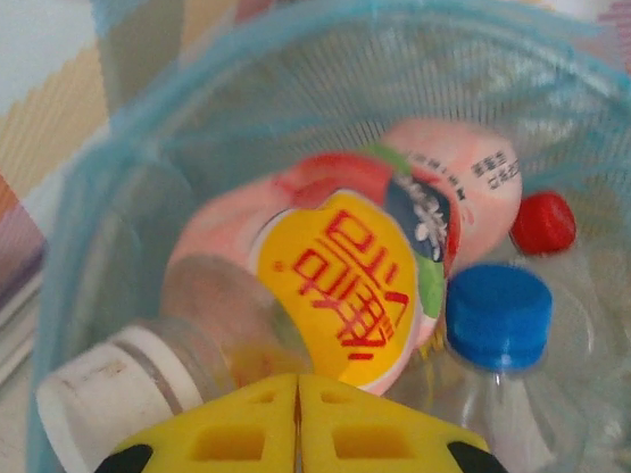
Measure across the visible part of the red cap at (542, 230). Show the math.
Real span: about 3.1 cm
Endpoints: (542, 191), (542, 255)
Span in pixels = 255 - 191 = 64 px
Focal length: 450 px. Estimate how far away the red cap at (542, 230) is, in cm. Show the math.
Depth = focal length * real span / span in pixels = 450 * 3.1 / 64 = 21.8 cm
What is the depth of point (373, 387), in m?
0.103
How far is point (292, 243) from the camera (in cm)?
10.6
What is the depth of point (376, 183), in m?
0.122
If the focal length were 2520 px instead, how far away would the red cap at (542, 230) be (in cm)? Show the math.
Depth = focal length * real span / span in pixels = 2520 * 3.1 / 64 = 122.1 cm
